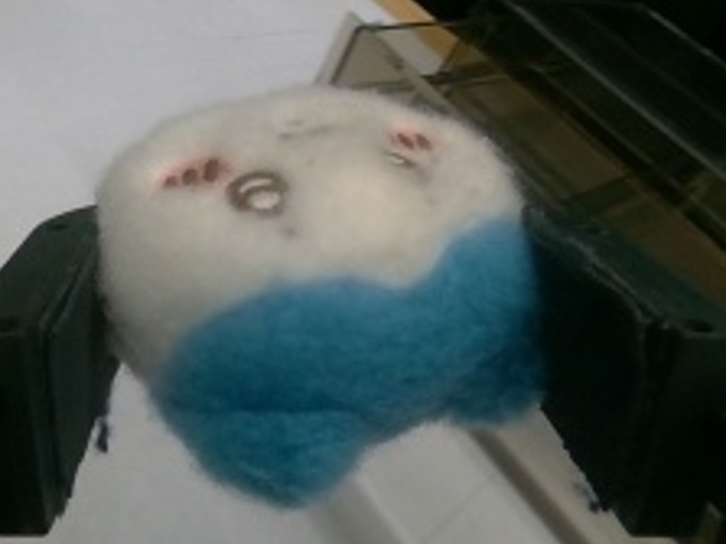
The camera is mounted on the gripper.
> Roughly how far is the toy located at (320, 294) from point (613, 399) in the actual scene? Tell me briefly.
Straight-line distance, the toy located at (320, 294) to point (613, 399): 3.4 centimetres.
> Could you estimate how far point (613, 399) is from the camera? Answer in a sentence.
Point (613, 399) sits 8.2 centimetres from the camera.
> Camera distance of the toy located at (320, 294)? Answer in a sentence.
The depth at the toy located at (320, 294) is 7.7 centimetres.
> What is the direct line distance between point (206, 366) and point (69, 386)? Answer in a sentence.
Measured in 3D, the distance from point (206, 366) to point (69, 386) is 1.5 centimetres.
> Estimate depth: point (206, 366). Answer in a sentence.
Point (206, 366) has a depth from the camera of 7.8 centimetres.
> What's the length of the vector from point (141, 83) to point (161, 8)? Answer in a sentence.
Measured point to point, point (141, 83) and point (161, 8) are 7.5 centimetres apart.
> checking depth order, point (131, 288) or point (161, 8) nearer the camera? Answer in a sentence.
Between point (131, 288) and point (161, 8), the lens is nearest to point (131, 288).
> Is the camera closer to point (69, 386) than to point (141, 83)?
Yes.
